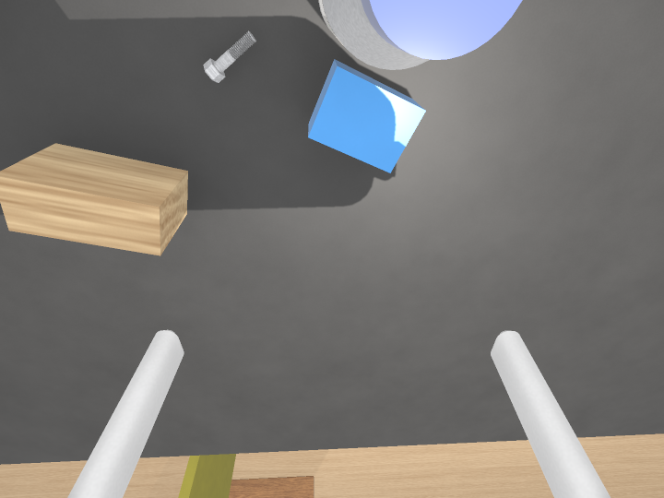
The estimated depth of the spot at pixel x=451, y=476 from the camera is 214.4 cm.
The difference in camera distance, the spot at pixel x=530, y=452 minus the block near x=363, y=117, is 183.5 cm.
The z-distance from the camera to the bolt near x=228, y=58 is 17.8 cm.
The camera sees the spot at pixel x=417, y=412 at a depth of 38.4 cm.
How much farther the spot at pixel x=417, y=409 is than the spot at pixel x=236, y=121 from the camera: 17.7 cm.
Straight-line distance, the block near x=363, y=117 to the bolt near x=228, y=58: 7.6 cm.
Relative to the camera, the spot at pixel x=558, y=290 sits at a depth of 28.9 cm.
